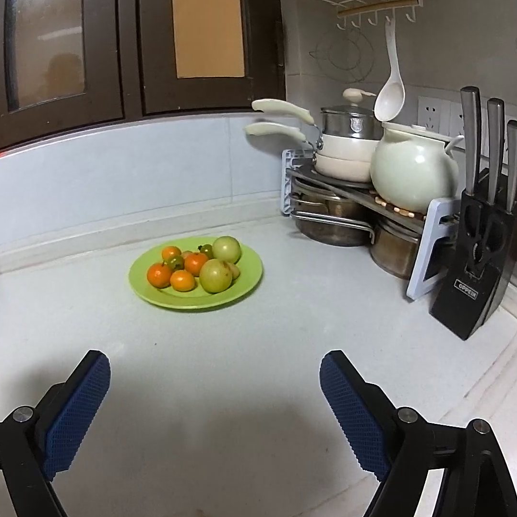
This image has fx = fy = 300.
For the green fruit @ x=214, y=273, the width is 0.048 m.
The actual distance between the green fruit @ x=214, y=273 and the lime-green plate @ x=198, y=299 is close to 0.043 m.
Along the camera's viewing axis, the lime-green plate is 0.420 m out.
